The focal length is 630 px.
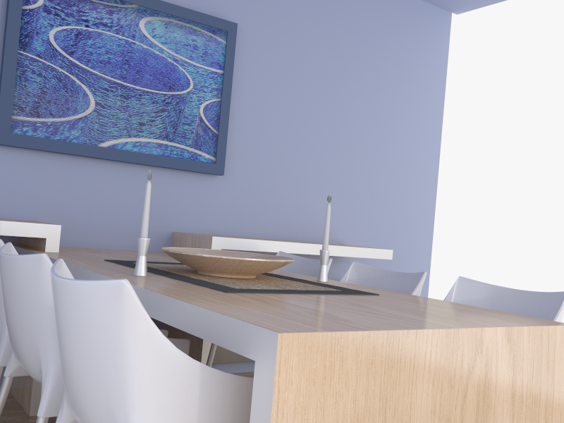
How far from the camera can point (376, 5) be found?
443cm

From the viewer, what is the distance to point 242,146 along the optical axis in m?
3.82

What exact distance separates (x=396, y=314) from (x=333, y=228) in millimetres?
2649

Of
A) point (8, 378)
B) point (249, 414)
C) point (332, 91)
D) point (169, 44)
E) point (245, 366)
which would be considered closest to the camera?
point (249, 414)

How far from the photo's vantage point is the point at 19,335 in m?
1.72

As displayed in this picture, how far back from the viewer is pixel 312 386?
47.3 inches

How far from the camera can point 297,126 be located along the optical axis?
4060 mm

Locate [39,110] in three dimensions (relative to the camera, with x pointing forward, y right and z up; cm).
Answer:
(307, -120, 50)

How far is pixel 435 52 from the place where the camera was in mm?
4784

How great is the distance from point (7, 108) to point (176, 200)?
102 centimetres

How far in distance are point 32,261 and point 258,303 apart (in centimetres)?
61

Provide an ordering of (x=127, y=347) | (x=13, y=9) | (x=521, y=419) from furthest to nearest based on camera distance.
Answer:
(x=13, y=9), (x=521, y=419), (x=127, y=347)

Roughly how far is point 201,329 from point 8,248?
892mm

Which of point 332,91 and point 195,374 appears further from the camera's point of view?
point 332,91

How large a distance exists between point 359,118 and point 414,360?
3162mm

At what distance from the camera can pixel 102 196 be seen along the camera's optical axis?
10.9ft

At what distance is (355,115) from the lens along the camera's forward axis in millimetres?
4342

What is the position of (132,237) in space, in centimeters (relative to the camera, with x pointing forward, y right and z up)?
(344, -82, -14)

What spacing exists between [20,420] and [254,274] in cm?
127

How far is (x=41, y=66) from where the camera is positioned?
3068 millimetres

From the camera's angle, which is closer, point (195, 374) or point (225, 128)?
point (195, 374)

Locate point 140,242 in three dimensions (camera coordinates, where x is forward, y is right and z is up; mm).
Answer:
(2009, -456, -99)

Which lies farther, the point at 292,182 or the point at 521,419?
the point at 292,182
